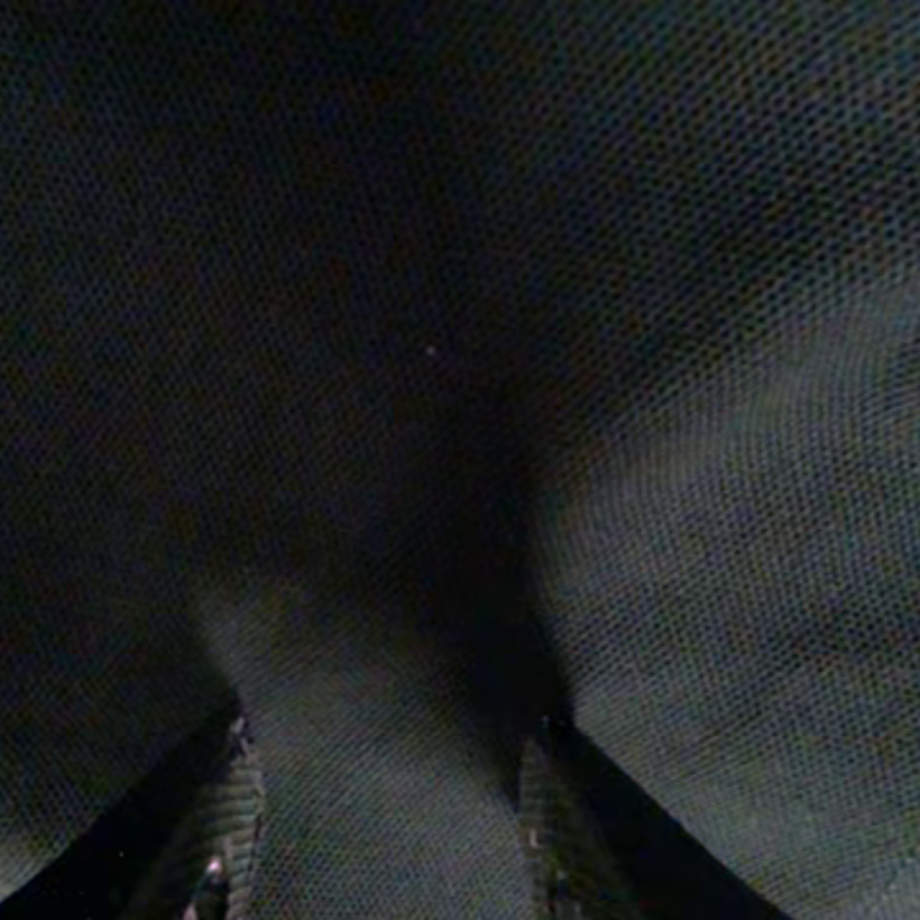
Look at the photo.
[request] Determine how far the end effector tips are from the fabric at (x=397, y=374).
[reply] 45 mm
